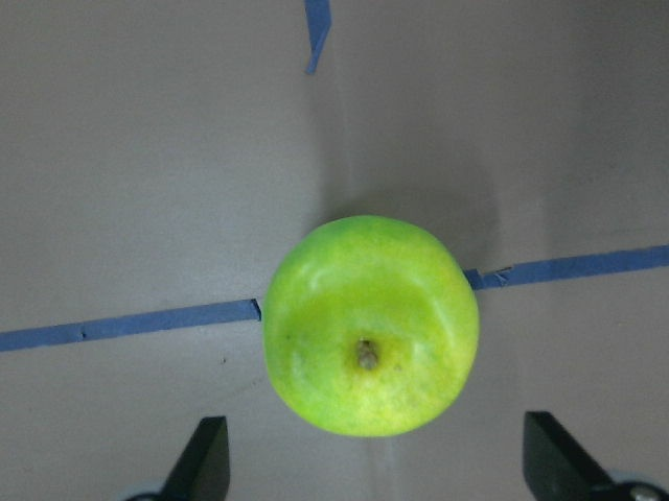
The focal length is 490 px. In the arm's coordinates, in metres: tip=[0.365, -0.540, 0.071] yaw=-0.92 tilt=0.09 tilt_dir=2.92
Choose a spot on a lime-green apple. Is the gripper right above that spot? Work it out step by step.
Lime-green apple: at (370, 312)
Where the gripper would land: (372, 419)
Error right in the picture ≈ -0.001 m
Error up in the picture ≈ 0.037 m
Picture right, in the arm's axes = (cos(yaw), sin(yaw)) = (cos(-0.92), sin(-0.92)) = (0.606, -0.796)
Picture up, in the arm's axes = (-sin(yaw), cos(yaw)) = (0.796, 0.606)
Move = error right × picture right + error up × picture up = -0.001 × (0.606, -0.796) + 0.037 × (0.796, 0.606) = (0.029, 0.023) m
Target = tip + move = (0.365, -0.540) + (0.029, 0.023) = (0.394, -0.517) m
Distance to move = √(0.029² + 0.023²) = 0.037 m
Lined up (within 0.02 m)? 0.037 ≥ 0.02, so no
